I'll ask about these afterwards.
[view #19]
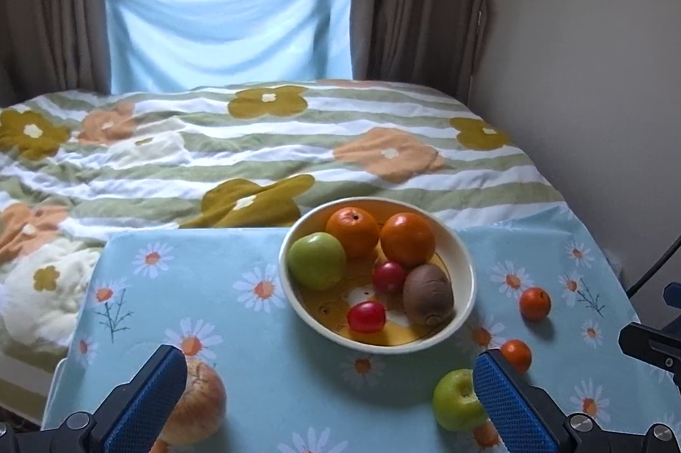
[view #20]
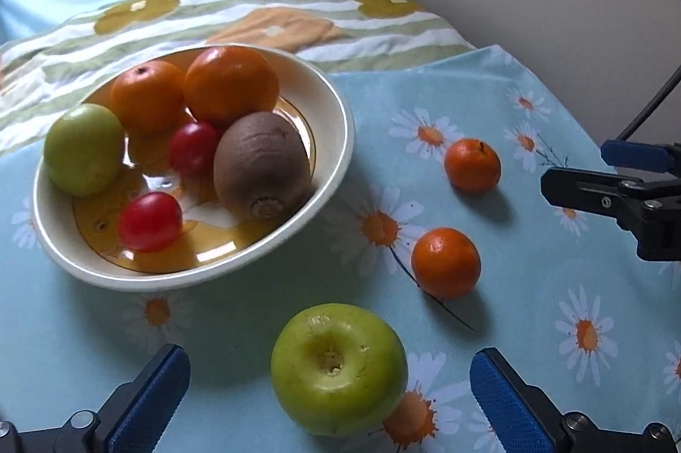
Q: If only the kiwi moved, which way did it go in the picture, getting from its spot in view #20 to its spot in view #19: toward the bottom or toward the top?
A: toward the bottom
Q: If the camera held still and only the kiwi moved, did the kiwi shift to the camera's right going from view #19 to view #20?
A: no
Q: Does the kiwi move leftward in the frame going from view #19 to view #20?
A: yes
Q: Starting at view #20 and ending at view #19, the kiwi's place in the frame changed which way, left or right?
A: right
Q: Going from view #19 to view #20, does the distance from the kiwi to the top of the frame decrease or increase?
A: decrease
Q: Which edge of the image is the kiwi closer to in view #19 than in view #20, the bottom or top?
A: bottom
